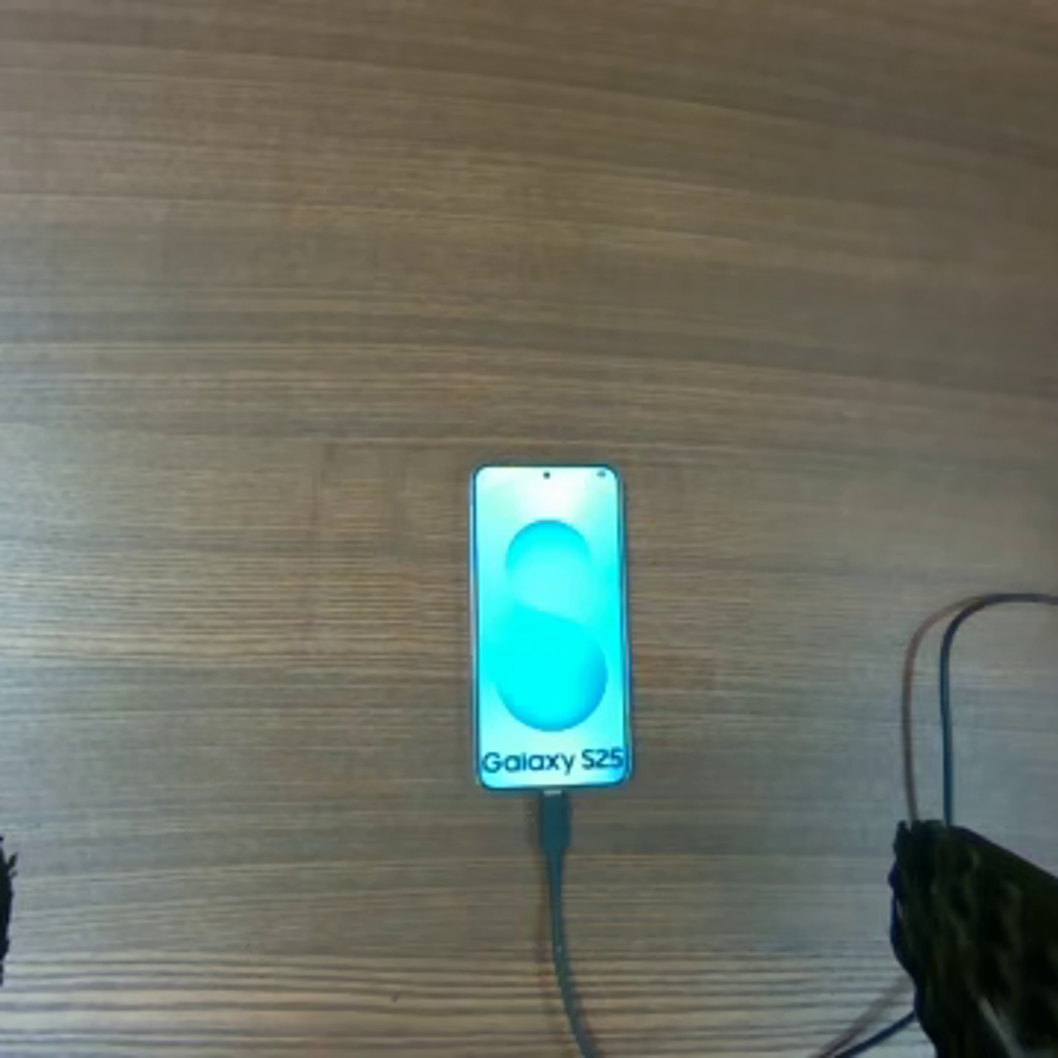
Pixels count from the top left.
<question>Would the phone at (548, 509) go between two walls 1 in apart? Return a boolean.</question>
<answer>false</answer>
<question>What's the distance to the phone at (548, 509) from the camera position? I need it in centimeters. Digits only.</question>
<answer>43.7</answer>
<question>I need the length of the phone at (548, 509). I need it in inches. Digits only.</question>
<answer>5.7</answer>
